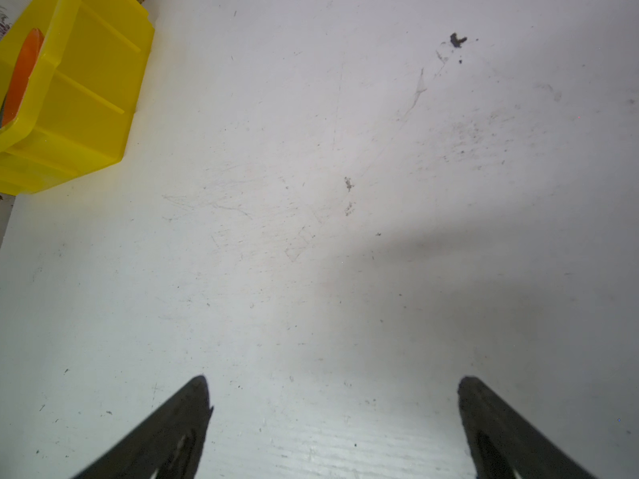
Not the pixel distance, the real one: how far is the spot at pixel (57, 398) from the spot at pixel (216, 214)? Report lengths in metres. 0.280 metres
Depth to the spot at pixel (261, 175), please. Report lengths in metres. 0.231 metres
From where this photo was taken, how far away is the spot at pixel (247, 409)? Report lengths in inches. 7.4 inches
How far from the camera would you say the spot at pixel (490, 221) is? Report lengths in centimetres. 13.7 centimetres
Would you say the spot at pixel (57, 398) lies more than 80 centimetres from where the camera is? no
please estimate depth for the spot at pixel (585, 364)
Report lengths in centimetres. 10.8 centimetres
